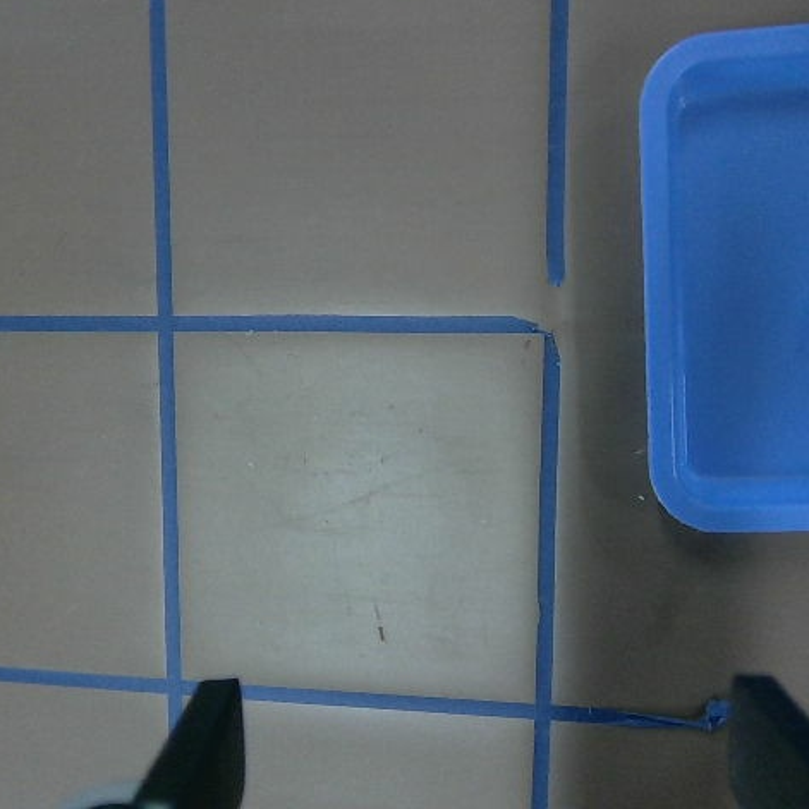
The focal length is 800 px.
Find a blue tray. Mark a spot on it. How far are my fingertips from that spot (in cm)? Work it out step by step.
Where the fingertips would meet: pixel (490, 685), depth ≈ 16.0 cm
Blue tray: pixel (808, 148), depth ≈ 44.1 cm
Forward = object depth - fingertip depth = 44.1 - 16.0 = 28.1 cm
Right of the fingertips ≈ 19.8 cm
Down from the fingertips ≈ -19.7 cm
Straight-line distance = sqrt(forward^2 + right^2 + down^2) = sqrt(28.1^2 + 19.8^2 + (-19.7)^2) = 39.6 cm
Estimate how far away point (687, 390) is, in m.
0.463
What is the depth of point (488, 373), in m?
0.478
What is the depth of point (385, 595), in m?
0.501
